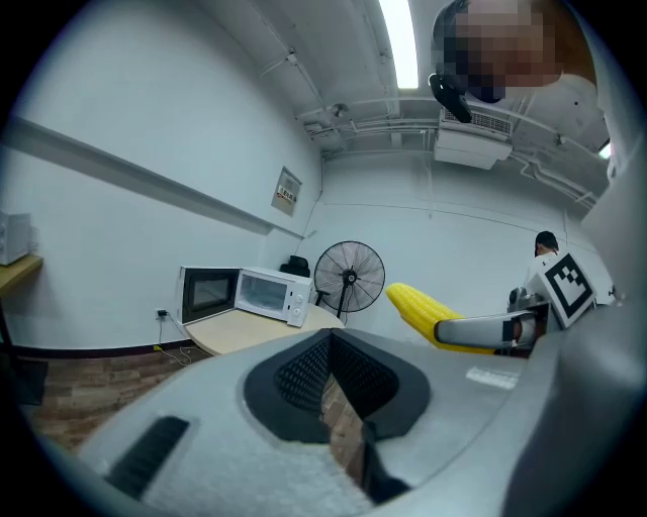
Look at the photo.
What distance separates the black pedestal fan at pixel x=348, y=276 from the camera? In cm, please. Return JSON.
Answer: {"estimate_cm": 166.0}
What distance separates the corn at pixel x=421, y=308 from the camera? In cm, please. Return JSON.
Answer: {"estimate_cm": 15.7}
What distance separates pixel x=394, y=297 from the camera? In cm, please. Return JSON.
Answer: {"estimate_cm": 18.8}
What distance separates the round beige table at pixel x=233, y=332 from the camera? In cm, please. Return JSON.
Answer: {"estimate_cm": 56.9}
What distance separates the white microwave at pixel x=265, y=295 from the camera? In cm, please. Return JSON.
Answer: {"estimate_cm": 106.7}
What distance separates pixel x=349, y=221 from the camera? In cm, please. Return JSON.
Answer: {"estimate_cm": 228.8}
